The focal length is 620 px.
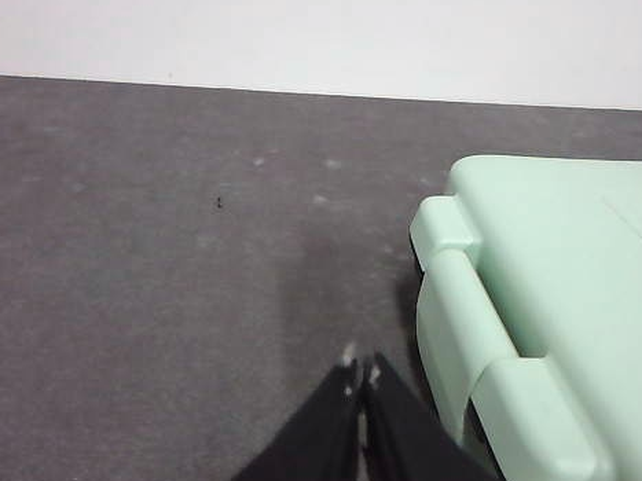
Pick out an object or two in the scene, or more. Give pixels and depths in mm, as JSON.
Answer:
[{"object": "flat cover", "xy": [627, 309], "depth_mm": 225}]

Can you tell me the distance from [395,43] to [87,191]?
388mm

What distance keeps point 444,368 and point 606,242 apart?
0.092 m

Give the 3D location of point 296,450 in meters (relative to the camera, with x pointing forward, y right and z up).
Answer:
(0.085, -0.003, -0.028)

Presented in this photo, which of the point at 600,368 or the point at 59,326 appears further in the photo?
the point at 59,326

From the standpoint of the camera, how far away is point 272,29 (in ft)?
2.229

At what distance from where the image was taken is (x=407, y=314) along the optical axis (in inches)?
14.33

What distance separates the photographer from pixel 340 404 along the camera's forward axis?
0.319 ft

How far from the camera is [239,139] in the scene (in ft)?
1.903

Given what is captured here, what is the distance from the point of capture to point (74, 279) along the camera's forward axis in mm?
374

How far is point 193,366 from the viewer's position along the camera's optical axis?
0.318 m

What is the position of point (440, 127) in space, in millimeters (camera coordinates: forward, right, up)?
(649, 126, 120)

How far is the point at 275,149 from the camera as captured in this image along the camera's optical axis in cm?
56.7

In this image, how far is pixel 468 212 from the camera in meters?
0.302

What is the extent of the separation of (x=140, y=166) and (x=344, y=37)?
29.6cm

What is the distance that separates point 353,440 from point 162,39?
64.9 cm

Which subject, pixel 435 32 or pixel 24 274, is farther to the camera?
pixel 435 32

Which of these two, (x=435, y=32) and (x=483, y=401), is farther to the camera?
(x=435, y=32)
